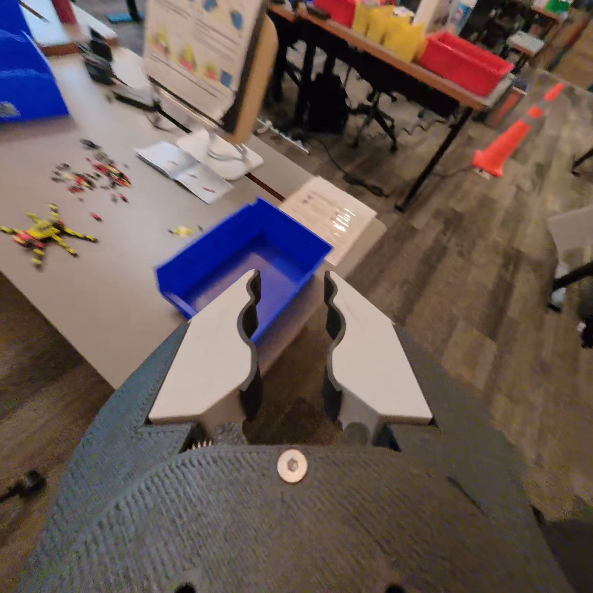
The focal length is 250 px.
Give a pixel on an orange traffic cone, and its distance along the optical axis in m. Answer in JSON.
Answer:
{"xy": [503, 144], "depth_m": 2.352}

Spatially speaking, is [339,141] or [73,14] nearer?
[73,14]

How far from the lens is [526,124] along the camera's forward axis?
7.256 feet

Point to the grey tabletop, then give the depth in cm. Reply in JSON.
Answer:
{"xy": [106, 298], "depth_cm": 49.2}

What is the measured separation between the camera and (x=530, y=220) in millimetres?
2230

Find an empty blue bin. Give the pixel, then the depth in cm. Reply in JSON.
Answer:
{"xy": [244, 253], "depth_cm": 60.8}

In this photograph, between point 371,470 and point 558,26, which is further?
point 558,26

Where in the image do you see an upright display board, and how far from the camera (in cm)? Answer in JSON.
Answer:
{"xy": [205, 51], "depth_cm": 54.0}

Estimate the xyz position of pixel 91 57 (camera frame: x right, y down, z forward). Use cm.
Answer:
(-64.1, -74.9, 78.0)

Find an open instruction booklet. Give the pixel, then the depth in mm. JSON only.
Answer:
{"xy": [184, 171], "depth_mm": 693}

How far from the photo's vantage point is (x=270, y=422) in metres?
1.07

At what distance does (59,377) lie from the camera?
3.304 feet

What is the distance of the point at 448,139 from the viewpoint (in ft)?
5.46

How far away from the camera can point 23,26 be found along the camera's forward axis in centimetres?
78.7

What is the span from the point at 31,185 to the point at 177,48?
1.522ft

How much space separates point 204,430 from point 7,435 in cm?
139.2

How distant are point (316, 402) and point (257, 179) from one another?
0.95 m

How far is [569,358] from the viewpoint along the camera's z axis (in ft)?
5.06

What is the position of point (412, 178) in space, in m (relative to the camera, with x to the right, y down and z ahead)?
(1.024, -1.046, 2.203)

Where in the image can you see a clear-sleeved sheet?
(327, 215)

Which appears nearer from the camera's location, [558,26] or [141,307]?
[141,307]

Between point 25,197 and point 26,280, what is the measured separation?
0.23 meters

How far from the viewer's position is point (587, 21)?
13.916 feet
